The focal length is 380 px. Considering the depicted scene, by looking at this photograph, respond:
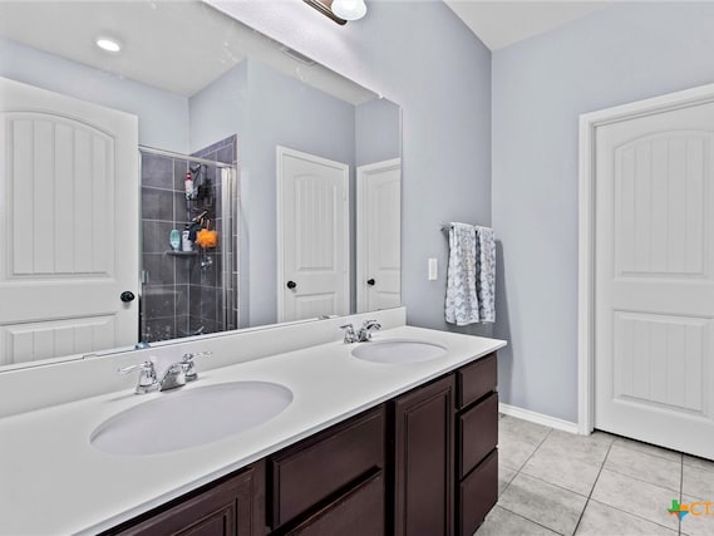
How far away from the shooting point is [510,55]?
2630 millimetres

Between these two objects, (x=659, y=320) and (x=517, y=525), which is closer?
(x=517, y=525)

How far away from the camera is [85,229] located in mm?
1001

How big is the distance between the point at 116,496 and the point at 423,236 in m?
1.78

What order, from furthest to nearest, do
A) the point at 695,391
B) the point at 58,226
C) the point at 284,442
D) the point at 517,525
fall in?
1. the point at 695,391
2. the point at 517,525
3. the point at 58,226
4. the point at 284,442

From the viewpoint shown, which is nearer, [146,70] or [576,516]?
[146,70]

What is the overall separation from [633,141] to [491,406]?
1.80 metres

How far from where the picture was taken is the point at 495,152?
8.89 ft

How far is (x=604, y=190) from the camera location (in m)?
2.29

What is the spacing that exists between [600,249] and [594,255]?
0.17ft

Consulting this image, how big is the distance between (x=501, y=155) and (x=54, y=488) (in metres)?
2.79

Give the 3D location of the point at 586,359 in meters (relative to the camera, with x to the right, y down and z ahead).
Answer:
(1.42, 0.56, 2.31)

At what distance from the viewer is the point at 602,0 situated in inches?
85.4

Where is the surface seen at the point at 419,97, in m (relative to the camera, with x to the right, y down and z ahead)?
(0.35, -0.93, 2.09)

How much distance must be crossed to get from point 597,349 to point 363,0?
7.68 feet

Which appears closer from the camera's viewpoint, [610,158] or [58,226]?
[58,226]

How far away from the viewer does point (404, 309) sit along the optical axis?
6.65 ft

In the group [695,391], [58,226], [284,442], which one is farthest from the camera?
[695,391]

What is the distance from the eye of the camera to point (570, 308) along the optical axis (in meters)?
2.38

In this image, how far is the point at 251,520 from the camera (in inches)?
28.5

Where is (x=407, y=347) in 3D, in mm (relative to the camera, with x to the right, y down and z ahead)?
(221, 343, 1660)

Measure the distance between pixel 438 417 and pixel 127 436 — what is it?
0.86 metres

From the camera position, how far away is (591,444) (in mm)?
2203
